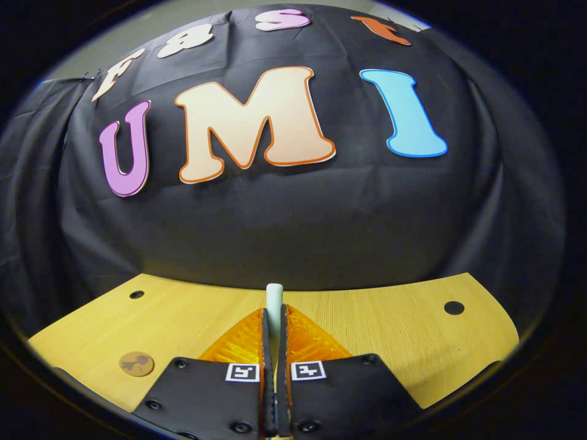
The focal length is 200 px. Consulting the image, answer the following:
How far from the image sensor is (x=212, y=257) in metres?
0.476

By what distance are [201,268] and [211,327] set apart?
21.4cm

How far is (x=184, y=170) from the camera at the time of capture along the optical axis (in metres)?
0.414

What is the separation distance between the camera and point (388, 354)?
8.47 inches

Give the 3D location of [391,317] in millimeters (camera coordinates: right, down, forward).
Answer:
(200, 216, 310)

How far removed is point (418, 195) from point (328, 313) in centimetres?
35.1

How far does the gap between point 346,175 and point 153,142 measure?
50.9 cm

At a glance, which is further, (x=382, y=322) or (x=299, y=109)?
(x=299, y=109)

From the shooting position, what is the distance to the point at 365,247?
0.420 meters

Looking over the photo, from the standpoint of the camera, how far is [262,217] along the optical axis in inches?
16.93

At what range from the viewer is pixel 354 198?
396 millimetres

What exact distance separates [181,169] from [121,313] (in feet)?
1.584

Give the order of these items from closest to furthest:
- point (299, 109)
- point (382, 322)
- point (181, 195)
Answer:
point (382, 322) → point (299, 109) → point (181, 195)

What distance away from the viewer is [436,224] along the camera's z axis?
0.384m

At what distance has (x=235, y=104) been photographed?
1.202 ft

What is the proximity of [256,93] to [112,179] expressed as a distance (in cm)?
49.2

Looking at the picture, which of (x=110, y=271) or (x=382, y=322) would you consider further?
(x=110, y=271)

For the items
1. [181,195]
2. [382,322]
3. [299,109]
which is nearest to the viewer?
[382,322]

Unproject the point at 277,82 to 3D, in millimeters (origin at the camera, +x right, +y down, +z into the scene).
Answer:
(-28, -366, 351)

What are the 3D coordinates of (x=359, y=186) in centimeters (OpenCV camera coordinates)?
(13.8, -7.9, 38.9)

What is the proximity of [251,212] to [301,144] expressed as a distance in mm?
202

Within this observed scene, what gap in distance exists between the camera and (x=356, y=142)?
37.1 centimetres
